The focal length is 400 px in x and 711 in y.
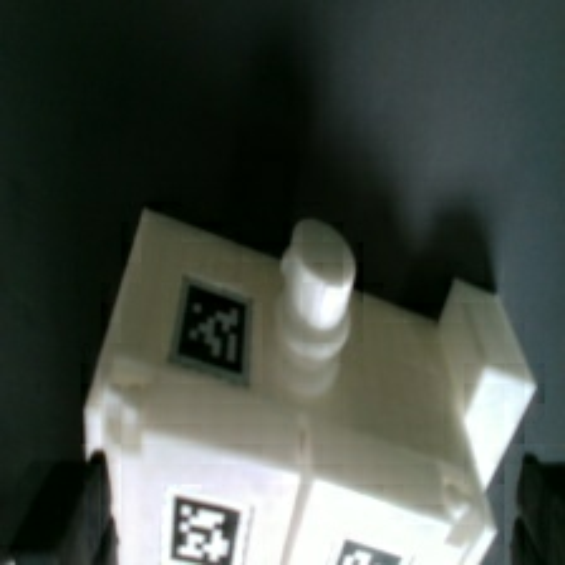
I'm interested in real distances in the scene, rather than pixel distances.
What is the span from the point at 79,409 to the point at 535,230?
0.20m

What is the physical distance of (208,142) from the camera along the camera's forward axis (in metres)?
0.14

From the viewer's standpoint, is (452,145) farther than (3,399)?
No

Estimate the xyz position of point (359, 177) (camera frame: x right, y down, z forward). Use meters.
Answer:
(0.027, -0.021, 0.147)

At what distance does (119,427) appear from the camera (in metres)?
0.11

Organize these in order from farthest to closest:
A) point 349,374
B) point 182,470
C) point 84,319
point 84,319 → point 349,374 → point 182,470

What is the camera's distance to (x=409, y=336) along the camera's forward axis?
0.16 m

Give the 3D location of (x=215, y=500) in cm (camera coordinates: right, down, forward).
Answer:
(-2.1, 3.7, 11.8)

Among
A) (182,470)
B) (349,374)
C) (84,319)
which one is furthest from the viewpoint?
(84,319)

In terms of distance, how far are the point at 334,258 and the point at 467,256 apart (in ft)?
0.23

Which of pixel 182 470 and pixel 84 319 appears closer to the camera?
pixel 182 470

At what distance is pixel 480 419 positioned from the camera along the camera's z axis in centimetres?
14.6

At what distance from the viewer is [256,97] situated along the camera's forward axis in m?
0.14

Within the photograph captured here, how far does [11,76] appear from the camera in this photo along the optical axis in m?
0.13

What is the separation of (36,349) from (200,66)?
0.11 meters

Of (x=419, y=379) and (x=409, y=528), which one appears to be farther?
(x=419, y=379)

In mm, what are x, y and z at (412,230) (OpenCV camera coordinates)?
(49, -10, 155)

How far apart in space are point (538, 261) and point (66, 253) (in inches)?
7.36

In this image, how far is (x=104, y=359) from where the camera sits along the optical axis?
113mm

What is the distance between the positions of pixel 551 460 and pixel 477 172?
11.1cm

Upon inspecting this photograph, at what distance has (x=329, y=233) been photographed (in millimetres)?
125

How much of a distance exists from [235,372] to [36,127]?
0.09 metres

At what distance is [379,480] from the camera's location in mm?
121
